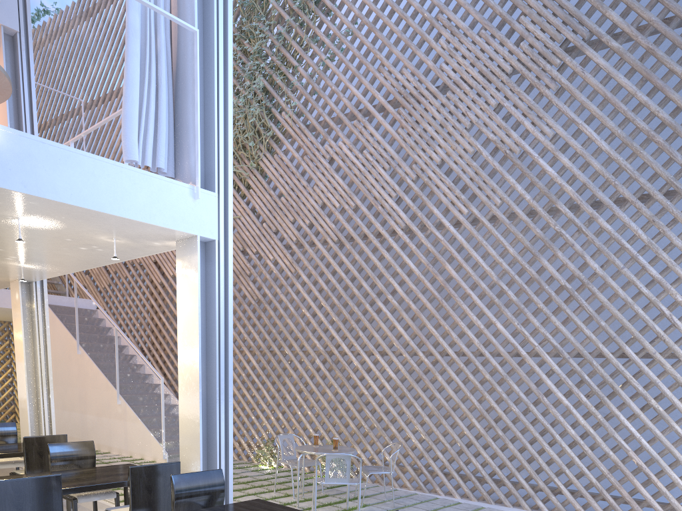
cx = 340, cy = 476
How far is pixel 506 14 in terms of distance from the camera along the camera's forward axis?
296 centimetres

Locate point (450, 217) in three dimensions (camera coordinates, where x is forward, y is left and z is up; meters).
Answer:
(4.59, -0.92, 2.16)

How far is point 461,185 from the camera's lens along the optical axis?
4.49 metres

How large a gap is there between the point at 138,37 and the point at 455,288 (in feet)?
6.85

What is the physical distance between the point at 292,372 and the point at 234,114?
6.43 ft

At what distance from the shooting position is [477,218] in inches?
126

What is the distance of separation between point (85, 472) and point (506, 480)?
2.29 meters

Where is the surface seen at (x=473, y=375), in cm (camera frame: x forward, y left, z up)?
(338, -82, 62)

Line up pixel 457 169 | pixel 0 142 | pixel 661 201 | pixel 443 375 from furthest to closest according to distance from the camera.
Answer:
pixel 443 375 > pixel 457 169 > pixel 661 201 > pixel 0 142

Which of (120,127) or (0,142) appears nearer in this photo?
(0,142)

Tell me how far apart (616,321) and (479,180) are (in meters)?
1.45

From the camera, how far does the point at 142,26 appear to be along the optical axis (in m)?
1.90

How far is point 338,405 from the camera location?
3.94 metres

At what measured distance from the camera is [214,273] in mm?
2101

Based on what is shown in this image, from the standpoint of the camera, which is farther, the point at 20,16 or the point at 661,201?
the point at 20,16

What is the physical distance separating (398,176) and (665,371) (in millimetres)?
3199

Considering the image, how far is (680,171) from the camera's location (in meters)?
2.64

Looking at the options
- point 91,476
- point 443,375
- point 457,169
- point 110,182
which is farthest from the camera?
point 443,375

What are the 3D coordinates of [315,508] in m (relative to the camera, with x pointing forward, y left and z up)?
(2.78, 0.13, -0.16)

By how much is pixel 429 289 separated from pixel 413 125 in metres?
0.98

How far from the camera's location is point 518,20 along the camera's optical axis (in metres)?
2.98

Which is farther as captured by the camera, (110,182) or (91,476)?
(91,476)

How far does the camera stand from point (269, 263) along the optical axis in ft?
13.6
